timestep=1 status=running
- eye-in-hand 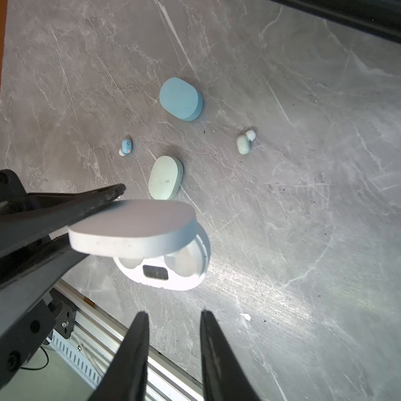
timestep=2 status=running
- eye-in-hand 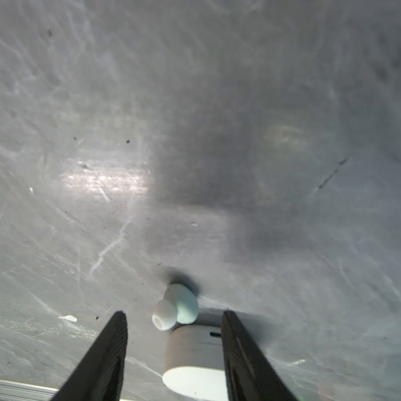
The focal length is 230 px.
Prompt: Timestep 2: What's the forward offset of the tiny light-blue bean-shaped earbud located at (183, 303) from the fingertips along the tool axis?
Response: 18 mm.

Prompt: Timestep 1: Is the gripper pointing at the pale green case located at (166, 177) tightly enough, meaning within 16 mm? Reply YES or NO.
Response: NO.

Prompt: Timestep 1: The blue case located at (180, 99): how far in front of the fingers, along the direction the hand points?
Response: About 244 mm, forward only.

